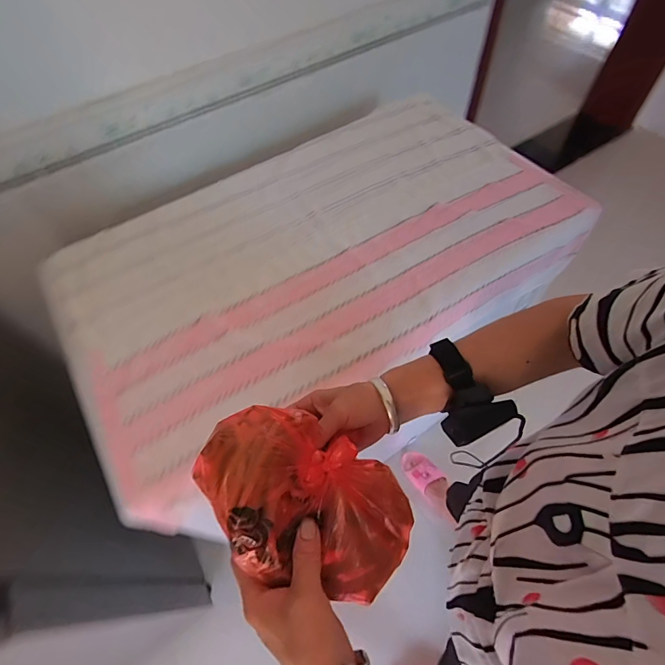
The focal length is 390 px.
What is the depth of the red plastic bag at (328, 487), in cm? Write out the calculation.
Opposite edges: (203, 446), (394, 572)
Actual size: about 19.9 cm
Size in pixels = sqrt((394 - 203)^2 + (572 - 446)^2) = 229 px
Distance from the camera = focal length * actual size / size in pixels = 390 * 19.9 / 229 = 33.9 cm
